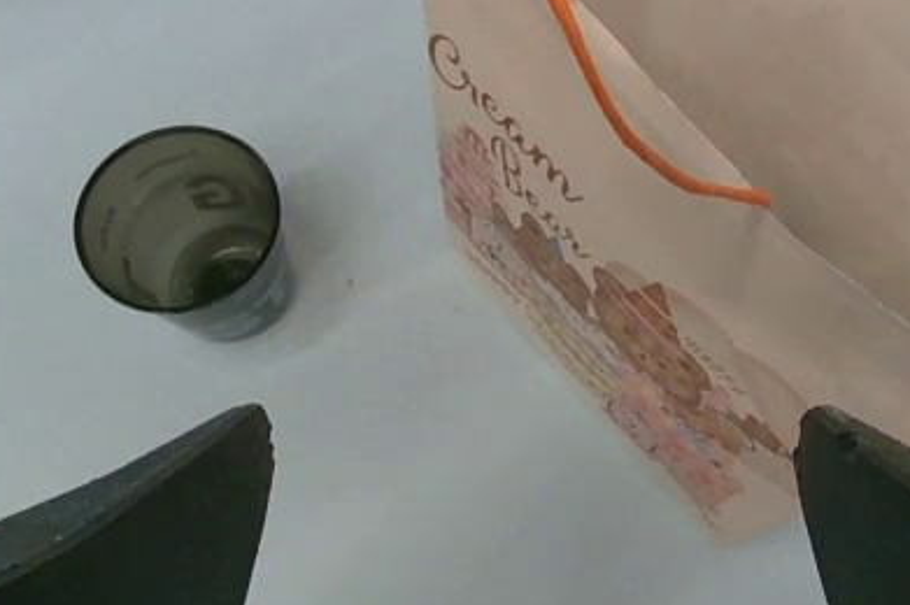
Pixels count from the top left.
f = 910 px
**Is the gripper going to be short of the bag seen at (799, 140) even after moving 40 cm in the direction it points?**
Nope

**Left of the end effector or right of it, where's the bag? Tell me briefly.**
Easy: right.

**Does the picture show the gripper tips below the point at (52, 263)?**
Yep.

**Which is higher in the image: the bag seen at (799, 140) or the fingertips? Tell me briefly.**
In the image, the bag seen at (799, 140) appears higher than the fingertips.

